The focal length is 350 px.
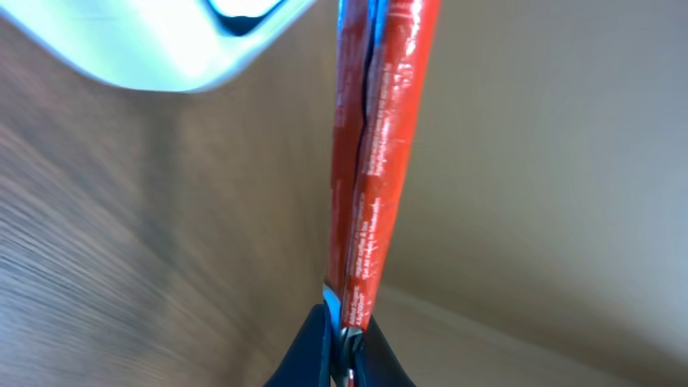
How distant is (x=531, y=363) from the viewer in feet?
2.325

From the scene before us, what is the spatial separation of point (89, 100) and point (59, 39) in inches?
1.13

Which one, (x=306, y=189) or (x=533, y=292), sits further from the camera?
(x=533, y=292)

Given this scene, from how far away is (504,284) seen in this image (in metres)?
0.552

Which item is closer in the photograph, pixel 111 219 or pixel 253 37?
pixel 253 37

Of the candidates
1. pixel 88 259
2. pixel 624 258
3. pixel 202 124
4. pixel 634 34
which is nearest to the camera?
pixel 88 259

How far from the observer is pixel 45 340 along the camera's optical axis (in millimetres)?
159

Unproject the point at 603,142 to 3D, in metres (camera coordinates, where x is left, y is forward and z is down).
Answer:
(-0.230, 0.302, -0.044)

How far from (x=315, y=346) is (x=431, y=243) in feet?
1.629

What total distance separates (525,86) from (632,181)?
14.8cm

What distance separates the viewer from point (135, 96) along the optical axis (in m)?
0.164

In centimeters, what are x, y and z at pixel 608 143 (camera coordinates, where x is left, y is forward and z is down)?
(-23.4, 30.1, -4.3)

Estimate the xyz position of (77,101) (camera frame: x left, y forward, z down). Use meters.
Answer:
(0.108, 0.141, -0.037)

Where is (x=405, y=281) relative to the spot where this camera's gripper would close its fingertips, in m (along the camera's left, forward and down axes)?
(-0.131, 0.605, 0.143)

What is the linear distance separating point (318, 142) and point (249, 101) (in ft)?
0.447

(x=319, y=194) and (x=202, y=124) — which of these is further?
(x=319, y=194)

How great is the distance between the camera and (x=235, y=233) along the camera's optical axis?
0.280 meters

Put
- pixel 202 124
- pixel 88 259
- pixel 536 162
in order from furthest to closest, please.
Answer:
pixel 536 162
pixel 202 124
pixel 88 259

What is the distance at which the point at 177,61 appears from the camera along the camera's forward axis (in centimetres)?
11.3

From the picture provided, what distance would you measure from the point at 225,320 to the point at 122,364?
0.340 feet

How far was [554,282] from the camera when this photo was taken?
0.496 meters

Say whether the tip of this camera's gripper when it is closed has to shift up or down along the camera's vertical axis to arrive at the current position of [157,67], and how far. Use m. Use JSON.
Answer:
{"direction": "up", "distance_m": 0.077}

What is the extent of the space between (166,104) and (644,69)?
32.1 cm

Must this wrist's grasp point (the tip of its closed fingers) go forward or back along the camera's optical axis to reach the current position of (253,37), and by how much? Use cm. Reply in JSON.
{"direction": "forward", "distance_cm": 3.2}

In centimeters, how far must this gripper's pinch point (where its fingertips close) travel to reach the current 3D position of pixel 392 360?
3.3

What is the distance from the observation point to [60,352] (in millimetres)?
168

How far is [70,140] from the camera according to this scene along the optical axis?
0.470ft
